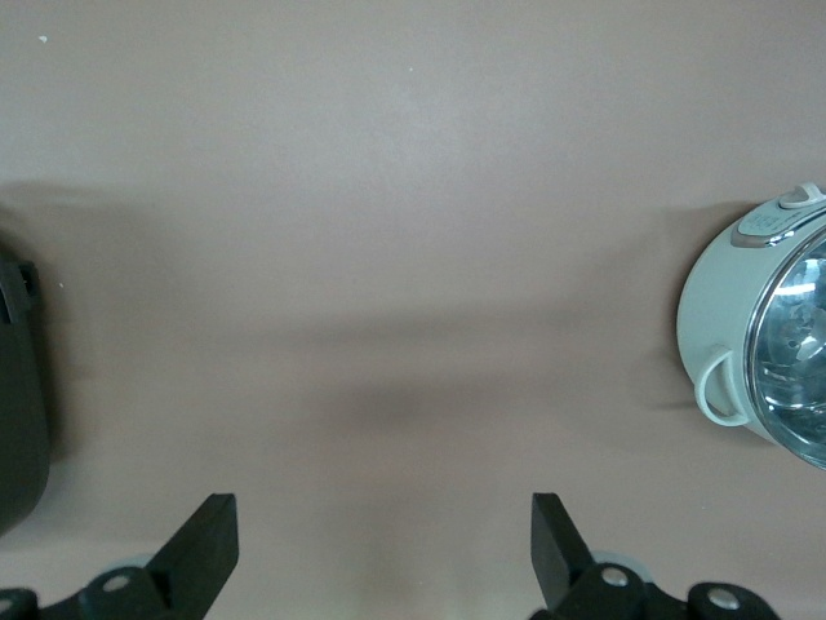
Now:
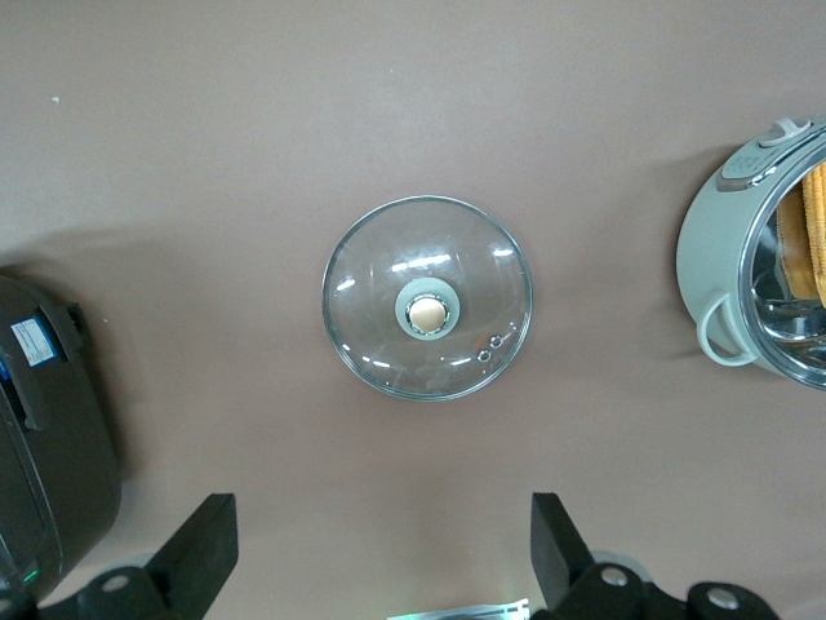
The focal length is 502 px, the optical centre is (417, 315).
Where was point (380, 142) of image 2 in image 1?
[388, 140]
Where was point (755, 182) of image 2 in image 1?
[773, 242]
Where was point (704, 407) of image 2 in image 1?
[681, 464]
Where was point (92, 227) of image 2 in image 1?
[62, 182]
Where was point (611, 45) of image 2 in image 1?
[640, 79]
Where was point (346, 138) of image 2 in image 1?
[353, 131]
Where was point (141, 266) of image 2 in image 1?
[110, 232]
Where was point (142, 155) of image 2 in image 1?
[130, 113]
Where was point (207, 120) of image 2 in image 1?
[207, 88]
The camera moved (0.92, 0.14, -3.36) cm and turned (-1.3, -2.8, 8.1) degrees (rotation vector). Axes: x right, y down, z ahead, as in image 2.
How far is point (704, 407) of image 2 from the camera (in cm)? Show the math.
Match in image 1: (681, 464)
Lens distortion: small
With the camera's turn undone = (681, 464) rotated by (1.3, 2.8, -8.1) degrees = (730, 415)
Disparity in x = 730 - 704 = 26 px
Pixels from centre = 730 - 417 = 313 px
Depth = (focal length × move right - pixels from centre × move ahead) / disparity = (502 × 0.92 - 313 × (-3.36)) / 26 = (461.84 - (-1051.68)) / 26 = 1513.52 / 26 = 58.2 cm
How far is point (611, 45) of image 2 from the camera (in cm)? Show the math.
Match in image 1: (640, 79)
Lens distortion: small
With the camera's turn undone = (640, 79) rotated by (1.3, 2.8, -8.1) degrees = (635, 28)
Disparity in x = 635 - 611 = 24 px
Pixels from centre = 635 - 417 = 218 px
Depth = (focal length × move right - pixels from centre × move ahead) / disparity = (502 × 0.92 - 218 × (-3.36)) / 24 = (461.84 - (-732.48)) / 24 = 1194.32 / 24 = 49.8 cm
